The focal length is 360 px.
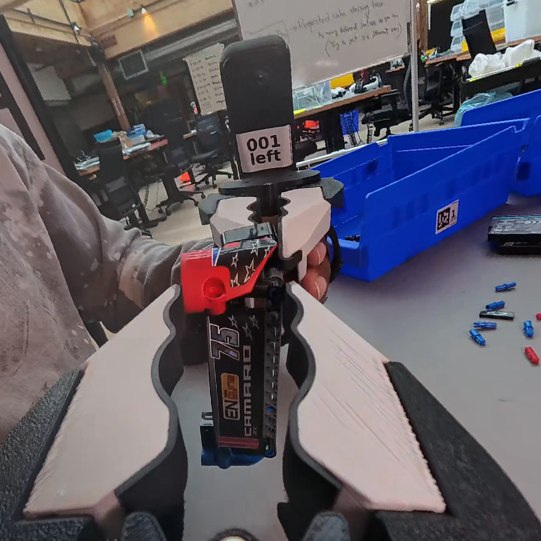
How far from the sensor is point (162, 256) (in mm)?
390

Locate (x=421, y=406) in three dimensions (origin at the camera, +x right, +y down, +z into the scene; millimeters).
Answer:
(34, 31, 82)

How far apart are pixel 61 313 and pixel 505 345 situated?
378 millimetres

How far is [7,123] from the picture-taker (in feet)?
2.189

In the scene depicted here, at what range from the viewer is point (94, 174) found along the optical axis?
3488 millimetres

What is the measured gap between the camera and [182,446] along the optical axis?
0.080m

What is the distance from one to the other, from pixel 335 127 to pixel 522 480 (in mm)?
3030

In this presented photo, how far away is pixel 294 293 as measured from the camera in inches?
5.01

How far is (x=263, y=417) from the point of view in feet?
0.493

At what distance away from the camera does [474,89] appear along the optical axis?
2387 mm

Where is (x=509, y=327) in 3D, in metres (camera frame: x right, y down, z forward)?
(0.193, 0.050, 0.313)

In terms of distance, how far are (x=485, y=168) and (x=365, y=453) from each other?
0.506 metres

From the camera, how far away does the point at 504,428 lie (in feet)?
0.736

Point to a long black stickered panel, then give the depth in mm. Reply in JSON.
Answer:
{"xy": [236, 379], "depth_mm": 147}

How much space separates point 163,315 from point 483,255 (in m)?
0.421
